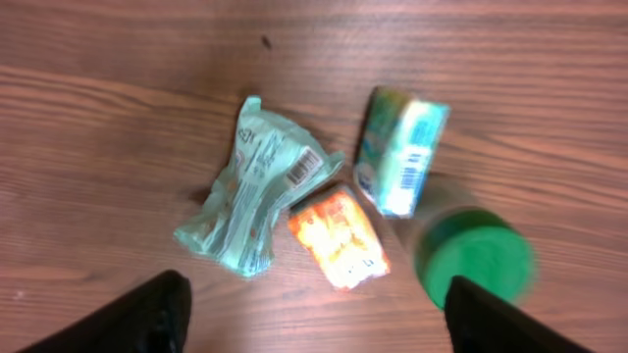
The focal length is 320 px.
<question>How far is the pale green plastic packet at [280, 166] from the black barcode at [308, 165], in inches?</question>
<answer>Estimated: 0.8 inches.</answer>
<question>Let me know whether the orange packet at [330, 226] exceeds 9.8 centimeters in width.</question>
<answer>No.</answer>
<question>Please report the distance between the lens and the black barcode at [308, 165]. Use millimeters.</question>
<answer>Somewhere near 217 millimeters.</answer>
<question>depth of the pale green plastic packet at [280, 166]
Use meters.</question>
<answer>The pale green plastic packet at [280, 166] sits about 0.215 meters away.</answer>
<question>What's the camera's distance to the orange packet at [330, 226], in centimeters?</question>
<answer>That's 23.5 centimeters.</answer>
